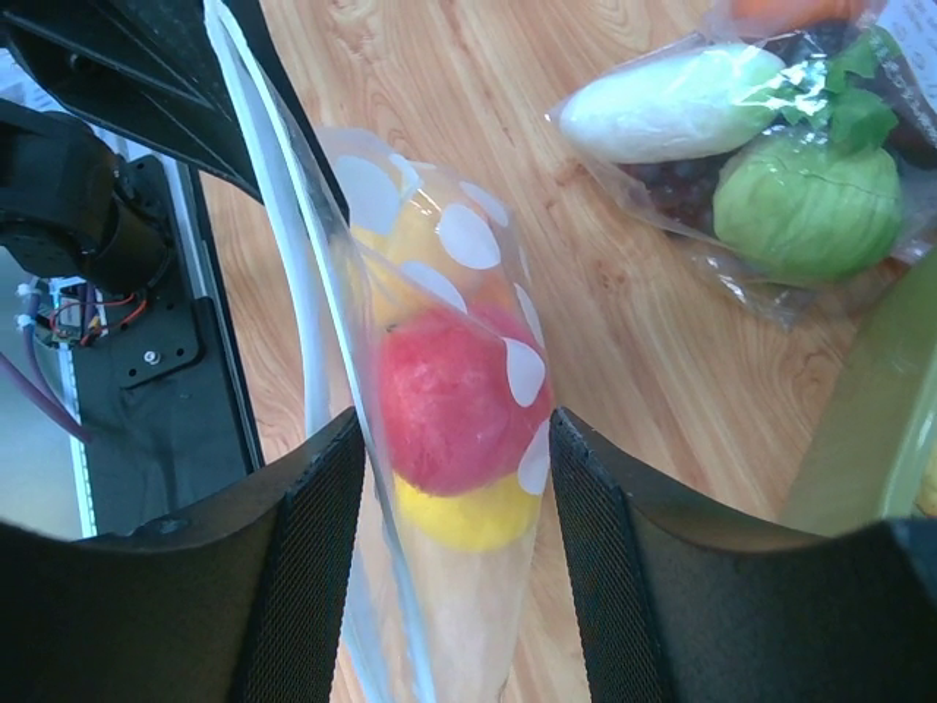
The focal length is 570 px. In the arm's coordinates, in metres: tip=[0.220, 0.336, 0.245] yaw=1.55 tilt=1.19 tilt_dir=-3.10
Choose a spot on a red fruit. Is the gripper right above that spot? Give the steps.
Red fruit: pixel (457, 428)
Where the gripper would land: (488, 461)
Error right in the picture ≈ -0.009 m
Error up in the picture ≈ 0.011 m
Picture right, in the arm's axes = (cos(yaw), sin(yaw)) = (cos(1.55), sin(1.55)) = (0.021, 1.000)
Picture up, in the arm's axes = (-sin(yaw), cos(yaw)) = (-1.000, 0.021)
Move = error right × picture right + error up × picture up = -0.009 × (0.021, 1.000) + 0.011 × (-1.000, 0.021) = (-0.011, -0.009) m
Goal = tip + move = (0.220, 0.336) + (-0.011, -0.009) = (0.209, 0.327) m
Length of the move = √((-0.011)² + (-0.009)²) = 0.014 m
Lined up (within 0.02 m)? 0.014 < 0.02, so yes
